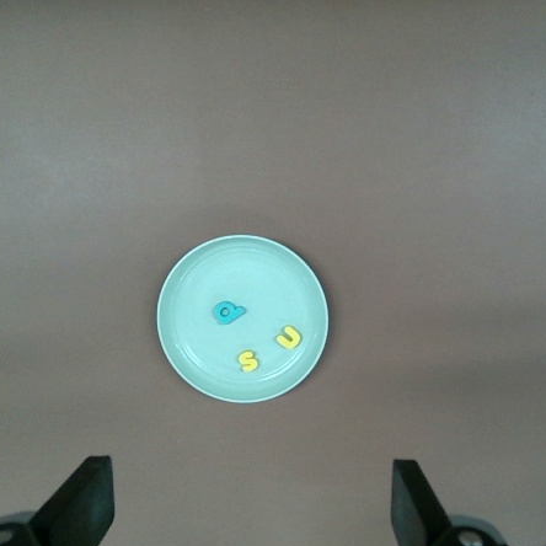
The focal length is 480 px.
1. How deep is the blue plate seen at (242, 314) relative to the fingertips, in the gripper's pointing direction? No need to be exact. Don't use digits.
four hundred eight millimetres
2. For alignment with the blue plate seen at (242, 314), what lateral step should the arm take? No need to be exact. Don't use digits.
forty millimetres left
